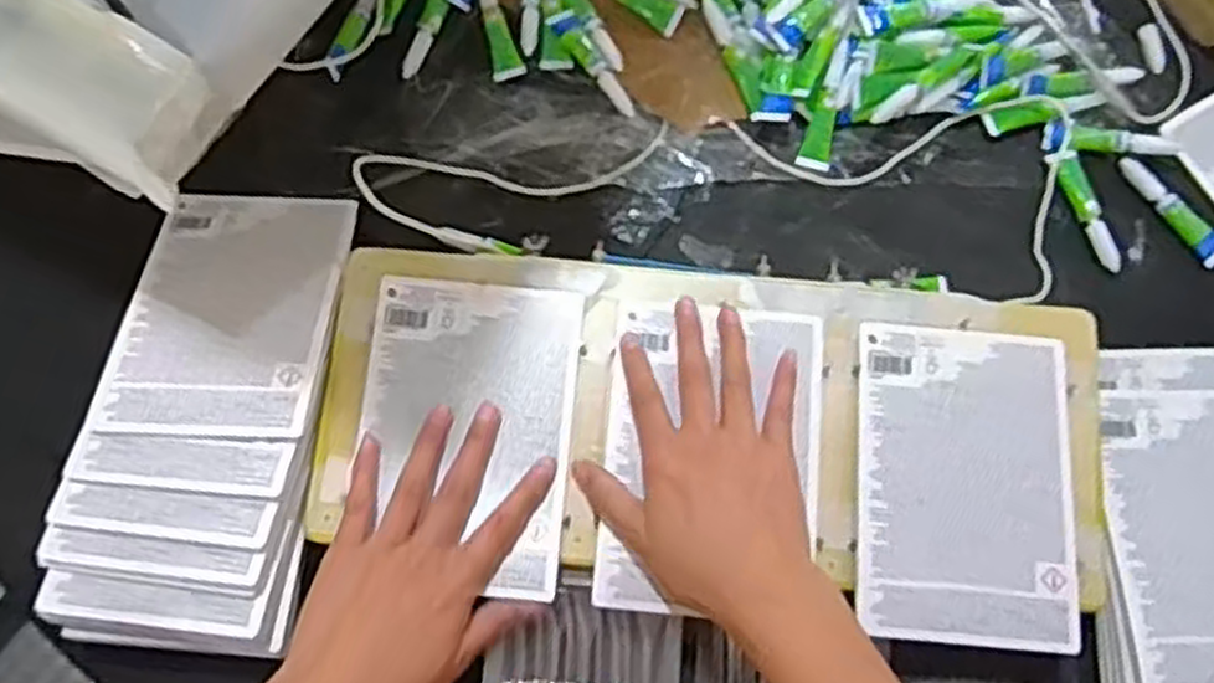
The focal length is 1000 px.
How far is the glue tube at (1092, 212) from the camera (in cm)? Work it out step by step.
Endpoints: (1061, 158), (1117, 273)
Physical span ≈ 7.9 cm
Span in pixels = √((1117 − 1061)² + (273 − 158)²) = 128 px
Depth = focal length × physical span / span in pixels = 1000 × 7.9 / 128 = 61.7 cm
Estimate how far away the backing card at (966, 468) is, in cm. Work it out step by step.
Endpoints: (966, 330), (966, 645)
Physical span ≈ 17.0 cm
Span in pixels = 645 − 330 = 315 px
Depth = focal length × physical span / span in pixels = 1000 × 17.0 / 315 = 54.0 cm
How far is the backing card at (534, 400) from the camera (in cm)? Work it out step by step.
Endpoints: (486, 285), (486, 597)
Physical span ≈ 16.9 cm
Span in pixels = 597 − 285 = 312 px
Depth = focal length × physical span / span in pixels = 1000 × 16.9 / 312 = 54.2 cm
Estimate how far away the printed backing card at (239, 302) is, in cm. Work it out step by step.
Endpoints: (90, 427), (357, 204)
Physical span ≈ 20.0 cm
Span in pixels = √((357 − 90)² + (427 − 204)²) = 348 px
Depth = focal length × physical span / span in pixels = 1000 × 20.0 / 348 = 57.5 cm
